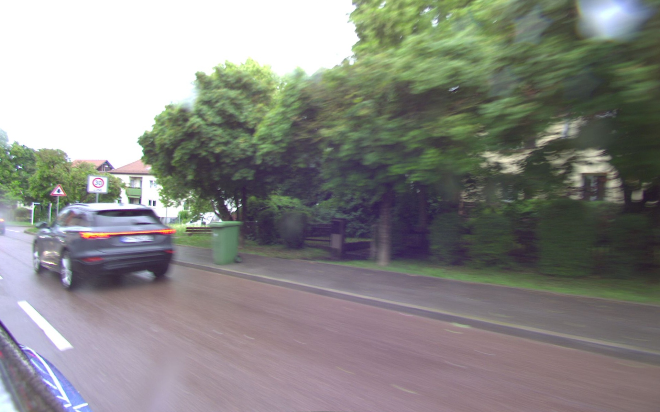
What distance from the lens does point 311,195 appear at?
10.8 meters

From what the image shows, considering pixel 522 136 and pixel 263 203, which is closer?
pixel 522 136

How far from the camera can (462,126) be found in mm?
5654

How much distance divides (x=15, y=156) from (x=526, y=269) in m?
68.4

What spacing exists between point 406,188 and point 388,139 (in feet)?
6.58

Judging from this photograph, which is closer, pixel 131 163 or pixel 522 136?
pixel 522 136

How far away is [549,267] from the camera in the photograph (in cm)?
803

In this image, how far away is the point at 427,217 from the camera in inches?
487

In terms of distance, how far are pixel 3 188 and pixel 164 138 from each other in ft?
185

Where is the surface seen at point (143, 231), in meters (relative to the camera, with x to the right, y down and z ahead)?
(-3.15, 0.45, 5.97)

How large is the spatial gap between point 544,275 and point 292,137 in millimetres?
6523

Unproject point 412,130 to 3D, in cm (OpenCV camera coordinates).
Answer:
(178, -147, 700)

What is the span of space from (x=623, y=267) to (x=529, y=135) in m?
4.34

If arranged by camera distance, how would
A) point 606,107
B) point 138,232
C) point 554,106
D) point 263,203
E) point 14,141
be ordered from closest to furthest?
point 606,107 < point 554,106 < point 138,232 < point 263,203 < point 14,141

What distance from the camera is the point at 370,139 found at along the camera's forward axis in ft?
24.5

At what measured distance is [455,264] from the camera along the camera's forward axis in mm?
9258

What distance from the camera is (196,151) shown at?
30.3 feet

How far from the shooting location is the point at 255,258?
9981 millimetres

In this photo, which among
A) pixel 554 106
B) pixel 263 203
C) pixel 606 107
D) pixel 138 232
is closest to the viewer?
pixel 606 107

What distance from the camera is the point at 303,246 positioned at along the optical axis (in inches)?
542

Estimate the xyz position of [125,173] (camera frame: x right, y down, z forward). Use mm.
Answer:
(-30458, -4580, 52438)

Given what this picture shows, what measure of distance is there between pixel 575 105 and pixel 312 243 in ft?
35.5

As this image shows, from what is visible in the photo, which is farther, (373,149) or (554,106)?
(373,149)
